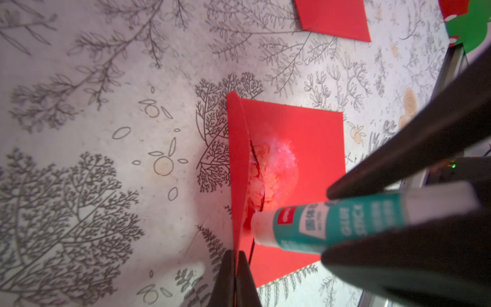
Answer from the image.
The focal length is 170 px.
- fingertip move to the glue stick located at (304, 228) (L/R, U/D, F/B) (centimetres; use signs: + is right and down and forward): (2, -4, -2)
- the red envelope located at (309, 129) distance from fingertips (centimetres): 10
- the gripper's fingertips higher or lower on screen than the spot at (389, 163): lower
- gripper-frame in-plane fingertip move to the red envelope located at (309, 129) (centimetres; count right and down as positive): (5, -5)
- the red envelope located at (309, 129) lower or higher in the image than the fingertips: higher
